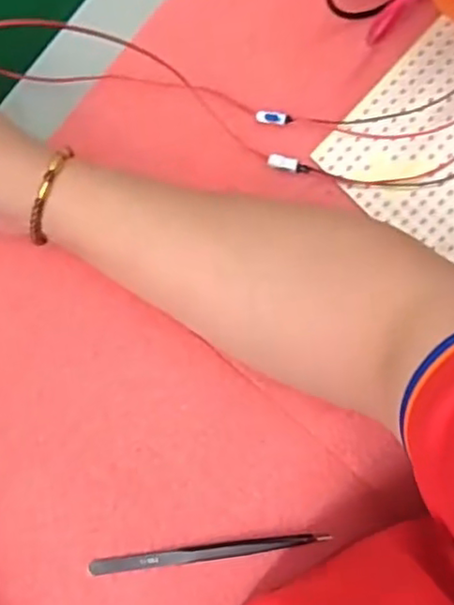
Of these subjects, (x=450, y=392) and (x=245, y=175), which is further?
(x=245, y=175)

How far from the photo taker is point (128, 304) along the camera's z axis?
348 mm

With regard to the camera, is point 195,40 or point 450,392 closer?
point 450,392

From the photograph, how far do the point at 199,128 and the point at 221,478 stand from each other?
19.1 centimetres

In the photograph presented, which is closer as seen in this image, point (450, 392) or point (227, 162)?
point (450, 392)

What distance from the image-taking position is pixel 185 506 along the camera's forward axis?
0.337m

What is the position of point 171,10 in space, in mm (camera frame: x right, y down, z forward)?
(-29, -152, 353)

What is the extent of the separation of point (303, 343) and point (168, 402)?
92 mm

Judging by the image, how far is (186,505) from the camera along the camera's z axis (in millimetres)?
337

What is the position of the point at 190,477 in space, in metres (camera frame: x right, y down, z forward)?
(-0.020, 0.099, 0.338)

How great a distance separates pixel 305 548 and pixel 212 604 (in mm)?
63

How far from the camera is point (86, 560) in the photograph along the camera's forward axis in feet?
1.106

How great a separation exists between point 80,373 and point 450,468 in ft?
0.691

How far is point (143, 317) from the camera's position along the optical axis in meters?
0.347

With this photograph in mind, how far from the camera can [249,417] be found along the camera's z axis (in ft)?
1.116

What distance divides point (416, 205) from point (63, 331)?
20.8 cm

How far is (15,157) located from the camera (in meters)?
0.304

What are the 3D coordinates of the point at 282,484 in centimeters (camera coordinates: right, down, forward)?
(3.1, 10.3, 33.5)

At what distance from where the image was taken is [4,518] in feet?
1.130

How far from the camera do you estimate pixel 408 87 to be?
34.9 centimetres

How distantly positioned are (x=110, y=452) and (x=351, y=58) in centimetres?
25.3
